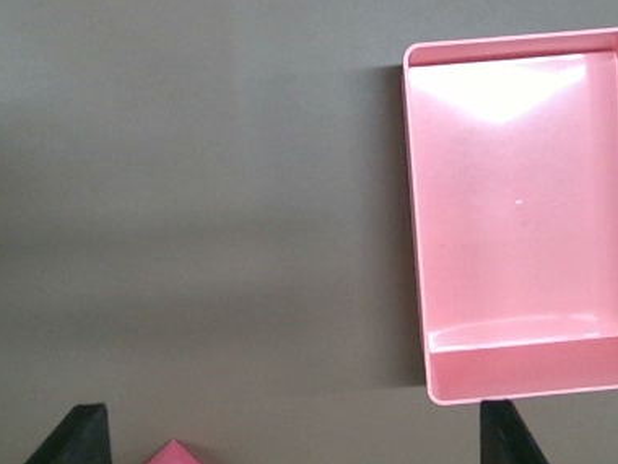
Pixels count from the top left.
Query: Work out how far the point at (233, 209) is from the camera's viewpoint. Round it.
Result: 65 centimetres
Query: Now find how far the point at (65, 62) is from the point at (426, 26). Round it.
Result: 36 centimetres
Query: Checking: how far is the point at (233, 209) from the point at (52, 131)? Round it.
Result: 20 centimetres
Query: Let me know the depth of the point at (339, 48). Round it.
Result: 62 centimetres
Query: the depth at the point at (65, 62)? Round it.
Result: 63 centimetres
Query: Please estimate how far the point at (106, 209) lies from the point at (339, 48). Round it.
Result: 29 centimetres
